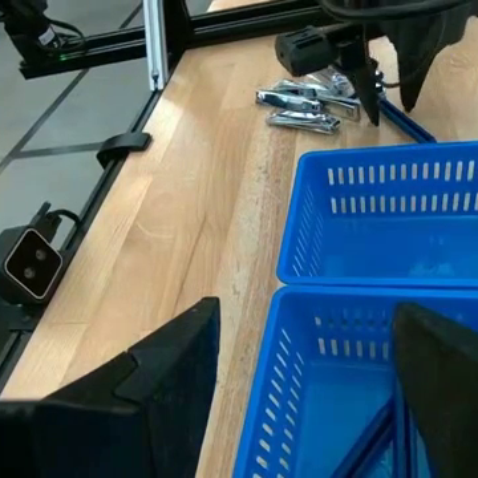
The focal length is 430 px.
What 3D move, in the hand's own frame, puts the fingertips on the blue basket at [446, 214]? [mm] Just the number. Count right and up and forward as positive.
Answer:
120, -33, 193
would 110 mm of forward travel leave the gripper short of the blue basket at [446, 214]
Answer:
yep
